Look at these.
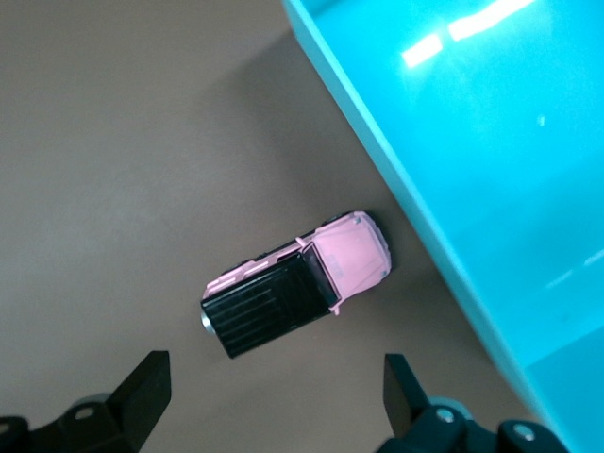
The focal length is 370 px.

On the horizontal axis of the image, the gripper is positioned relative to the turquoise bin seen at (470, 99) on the left.
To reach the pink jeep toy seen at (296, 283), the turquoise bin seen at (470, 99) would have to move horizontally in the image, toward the left.
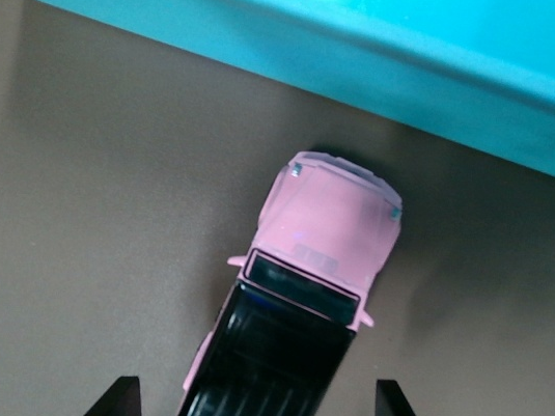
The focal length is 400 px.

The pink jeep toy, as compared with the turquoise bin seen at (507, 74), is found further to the left in the image.
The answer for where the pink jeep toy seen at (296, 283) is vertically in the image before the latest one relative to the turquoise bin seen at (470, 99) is down.
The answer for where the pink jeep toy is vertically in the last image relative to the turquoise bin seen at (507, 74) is down.
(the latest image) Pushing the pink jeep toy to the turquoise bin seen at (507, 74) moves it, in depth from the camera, closer
